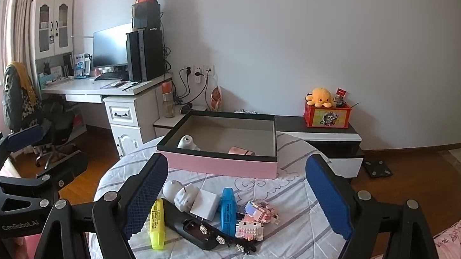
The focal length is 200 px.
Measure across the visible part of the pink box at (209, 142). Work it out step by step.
Real span ≈ 30.4 cm
Edge pixels: (161, 140), (276, 147)
Span in pixels = √((276 − 161)² + (147 − 140)²) = 115 px
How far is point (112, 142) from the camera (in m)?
1.771
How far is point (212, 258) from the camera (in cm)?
21.7
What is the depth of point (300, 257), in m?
0.210
